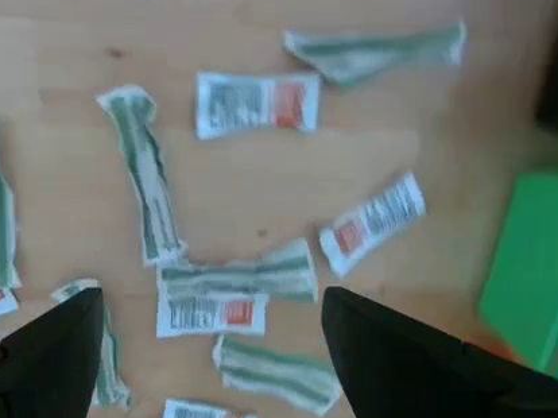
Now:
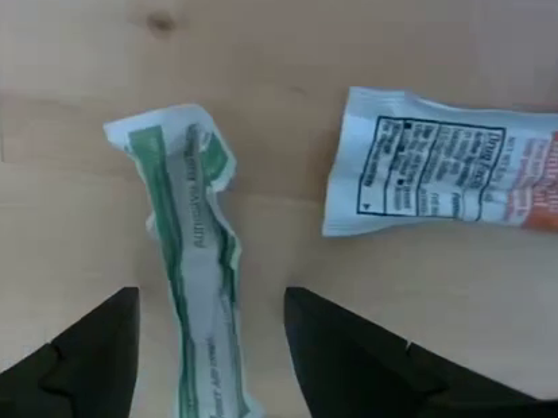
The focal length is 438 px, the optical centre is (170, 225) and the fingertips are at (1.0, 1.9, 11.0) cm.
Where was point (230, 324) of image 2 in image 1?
[163, 192]
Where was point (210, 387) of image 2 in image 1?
[160, 227]
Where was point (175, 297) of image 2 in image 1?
[135, 179]
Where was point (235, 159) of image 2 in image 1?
[156, 105]
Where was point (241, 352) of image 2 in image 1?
[172, 212]
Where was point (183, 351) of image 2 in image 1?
[143, 207]
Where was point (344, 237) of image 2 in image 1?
[207, 140]
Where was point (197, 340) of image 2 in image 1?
[150, 200]
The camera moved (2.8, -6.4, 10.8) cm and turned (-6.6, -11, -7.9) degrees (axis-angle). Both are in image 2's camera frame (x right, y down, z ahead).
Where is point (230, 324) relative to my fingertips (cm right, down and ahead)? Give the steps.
Match in image 1: (163, 192)
Lens distortion: small
With the camera's turn undone = (163, 192) rotated by (6.6, 11, 7.9) degrees = (257, 145)
Parallax in y = 145 - 324 = -179 px
Pixels from centre = 145 - 225 = -80 px
Depth = (focal length * move down - pixels from centre * move ahead) / parallax = (438 * (-6.4) - (-80) * 10.8) / (-179) = (-2803.2 - (-864)) / (-179) = -1939.2 / (-179) = 10.8 cm
Right of the camera = (x - centre x) * depth / focal length = (230 - 170) * 10.8 / 438 = 1.5 cm
Down from the camera = (y - centre y) * depth / focal length = (324 - 225) * 10.8 / 438 = 2.4 cm
Offset = (right, down, depth) - fingertips = (1.5, 2.4, 10.8) - (1.0, 1.9, 11.0) = (0.5, 0.5, -0.2) cm
If I closed now, would that point be between the fingertips? yes
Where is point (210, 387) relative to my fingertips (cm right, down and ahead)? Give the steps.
Match in image 1: (160, 227)
Lens distortion: small
With the camera's turn undone = (160, 227) rotated by (6.6, 11, 7.9) degrees = (248, 180)
Parallax in y = 180 - 387 = -207 px
Pixels from centre = 180 - 225 = -45 px
Depth = (focal length * move down - pixels from centre * move ahead) / parallax = (438 * (-6.4) - (-45) * 10.8) / (-207) = (-2803.2 - (-486)) / (-207) = -2317.2 / (-207) = 11.2 cm
Right of the camera = (x - centre x) * depth / focal length = (210 - 170) * 11.2 / 438 = 1.0 cm
Down from the camera = (y - centre y) * depth / focal length = (387 - 225) * 11.2 / 438 = 4.1 cm
Offset = (right, down, depth) - fingertips = (1.0, 4.1, 11.2) - (1.0, 1.9, 11.0) = (0.0, 2.2, 0.2) cm
If I closed now, would that point be between the fingertips? no
